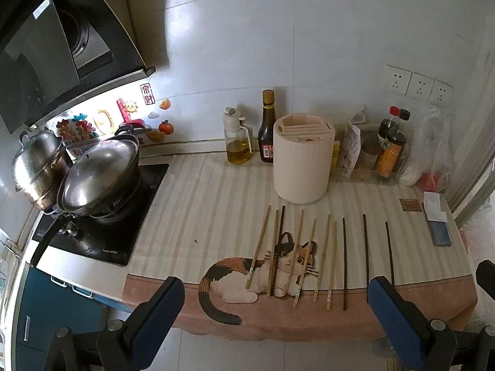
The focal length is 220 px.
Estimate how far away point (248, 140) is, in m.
0.522
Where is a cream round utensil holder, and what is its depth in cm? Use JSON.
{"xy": [303, 137], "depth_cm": 35.7}
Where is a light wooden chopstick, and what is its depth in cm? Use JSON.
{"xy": [265, 223], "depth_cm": 42.8}
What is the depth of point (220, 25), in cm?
34.5
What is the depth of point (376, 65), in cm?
39.6
